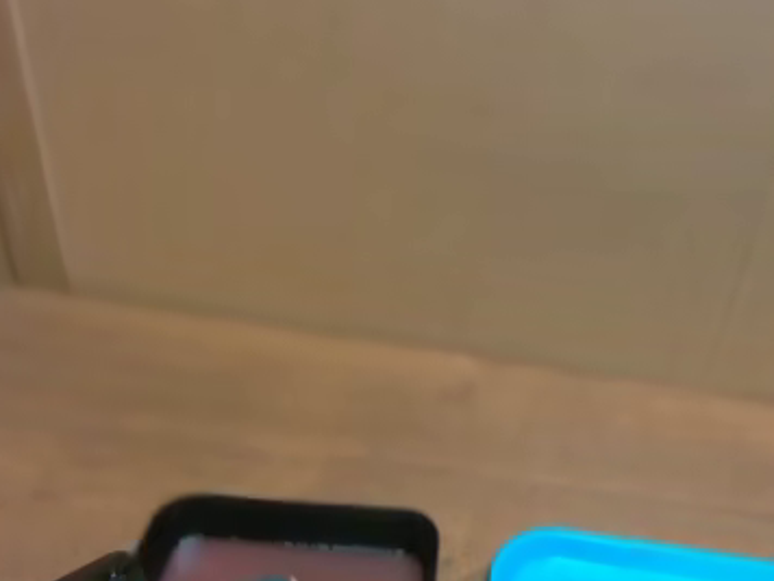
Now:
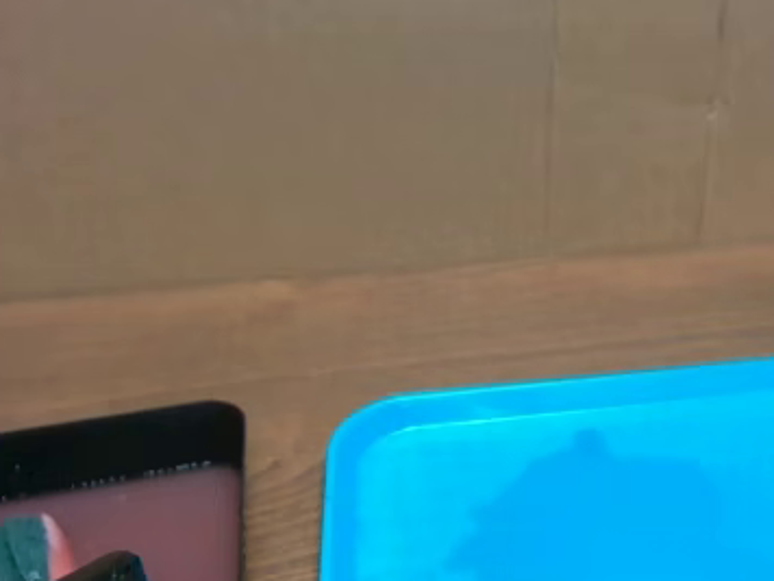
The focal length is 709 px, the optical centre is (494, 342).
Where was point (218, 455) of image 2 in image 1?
[411, 550]
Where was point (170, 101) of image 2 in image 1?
[419, 203]
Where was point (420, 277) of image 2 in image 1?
[586, 384]
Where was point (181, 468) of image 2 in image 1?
[381, 548]
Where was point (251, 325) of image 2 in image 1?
[442, 404]
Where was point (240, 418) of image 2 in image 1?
[434, 532]
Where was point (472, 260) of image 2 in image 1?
[635, 374]
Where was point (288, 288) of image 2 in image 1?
[475, 367]
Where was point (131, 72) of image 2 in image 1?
[394, 177]
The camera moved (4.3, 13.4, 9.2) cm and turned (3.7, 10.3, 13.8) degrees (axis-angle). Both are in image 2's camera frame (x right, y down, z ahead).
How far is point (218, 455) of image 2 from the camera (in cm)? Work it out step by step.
In image 1: (411, 550)
Lens distortion: small
Corrected for the turn = (411, 550) rotated by (-3.7, -10.3, -13.8) degrees = (337, 639)
Parallax in y = 639 - 455 = 184 px
Pixels from centre = 639 - 342 = 297 px
Depth = (focal length * move down - pixels from centre * move ahead) / parallax = (709 * 13.4 - 297 * 9.2) / 184 = (9500.6 - 2732.4) / 184 = 6768.2 / 184 = 36.8 cm
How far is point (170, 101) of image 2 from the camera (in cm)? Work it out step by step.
In image 1: (419, 203)
Lens distortion: small
Corrected for the turn = (419, 203) rotated by (-3.7, -10.3, -13.8) degrees = (262, 283)
Parallax in y = 283 - 101 = 182 px
Pixels from centre = 283 - 342 = -59 px
Depth = (focal length * move down - pixels from centre * move ahead) / parallax = (709 * 13.4 - (-59) * 9.2) / 182 = (9500.6 - (-542.8)) / 182 = 10043.4 / 182 = 55.2 cm
